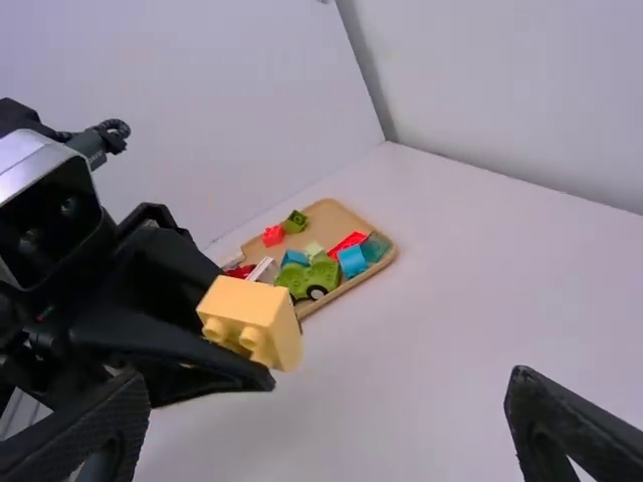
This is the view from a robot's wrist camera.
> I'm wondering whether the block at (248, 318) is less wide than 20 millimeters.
no
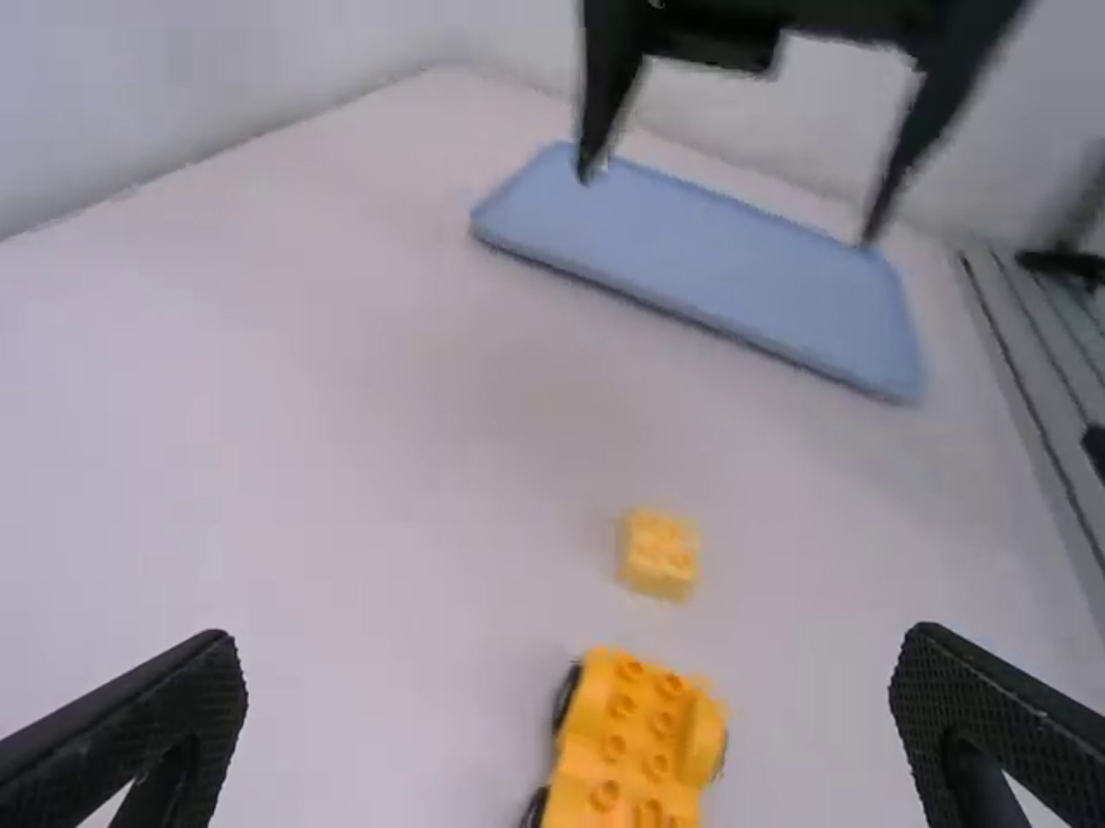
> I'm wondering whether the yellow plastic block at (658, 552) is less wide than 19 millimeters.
no
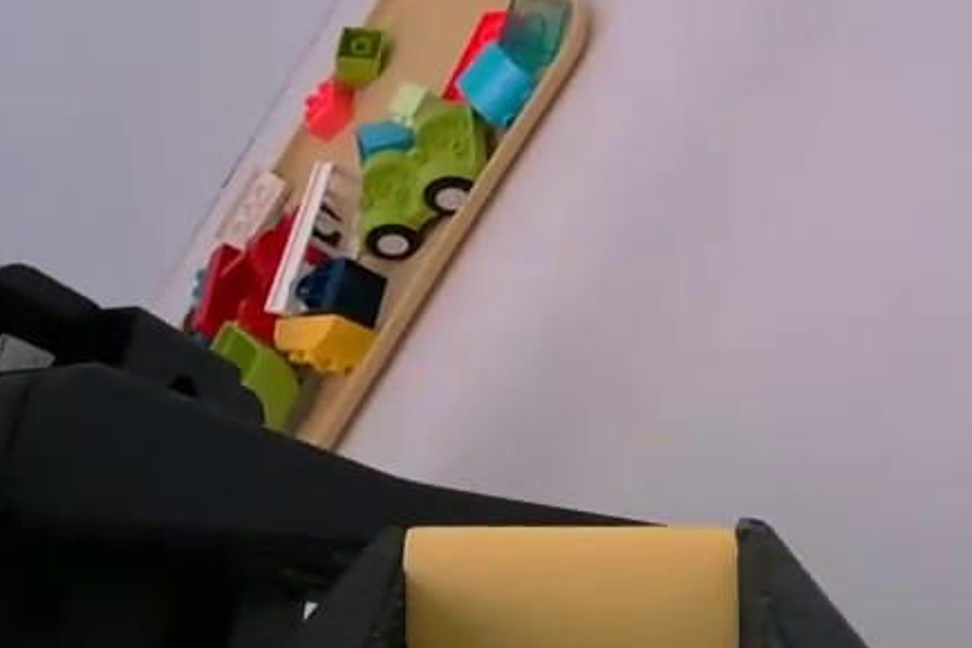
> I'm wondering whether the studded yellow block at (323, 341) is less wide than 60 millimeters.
yes
